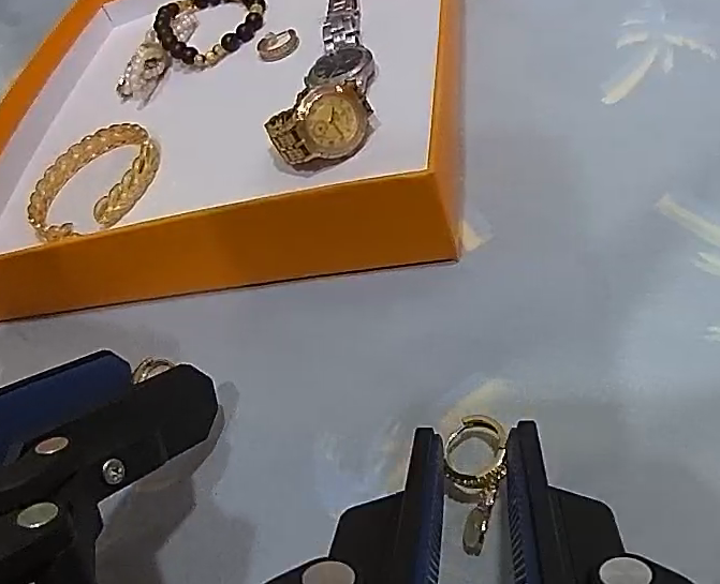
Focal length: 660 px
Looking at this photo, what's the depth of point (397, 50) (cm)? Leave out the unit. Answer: 23.1
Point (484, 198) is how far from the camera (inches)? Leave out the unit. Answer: 6.9
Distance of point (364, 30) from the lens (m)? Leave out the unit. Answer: 0.247
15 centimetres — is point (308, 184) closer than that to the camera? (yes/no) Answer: No
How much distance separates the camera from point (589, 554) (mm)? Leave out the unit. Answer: 82
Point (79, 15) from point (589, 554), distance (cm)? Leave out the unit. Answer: 35.2
